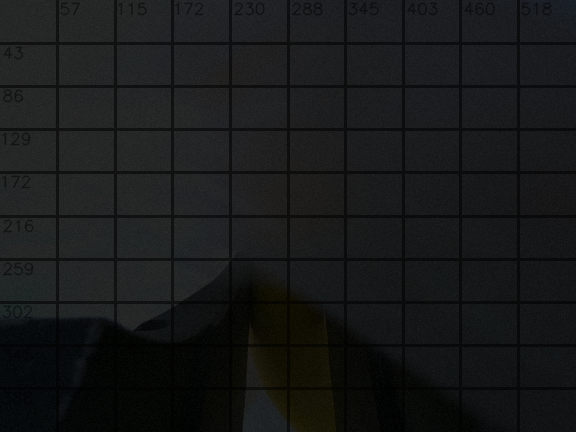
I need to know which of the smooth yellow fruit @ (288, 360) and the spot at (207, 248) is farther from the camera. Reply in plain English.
The farther one is the spot at (207, 248).
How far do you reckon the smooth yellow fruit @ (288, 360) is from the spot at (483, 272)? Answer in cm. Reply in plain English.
Approximately 15.1 centimeters.
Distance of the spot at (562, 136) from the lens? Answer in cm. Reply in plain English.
20.7 centimeters, roughly.
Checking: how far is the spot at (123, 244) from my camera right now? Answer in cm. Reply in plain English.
26.0 centimeters, roughly.
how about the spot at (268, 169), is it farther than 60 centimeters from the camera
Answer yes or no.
no
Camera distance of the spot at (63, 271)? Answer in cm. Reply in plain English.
The camera is 26.9 centimeters from the spot at (63, 271).
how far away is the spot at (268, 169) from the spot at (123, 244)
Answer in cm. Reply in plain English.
Approximately 12.2 centimeters.
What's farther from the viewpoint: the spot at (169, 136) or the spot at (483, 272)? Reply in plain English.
The farther one is the spot at (169, 136).
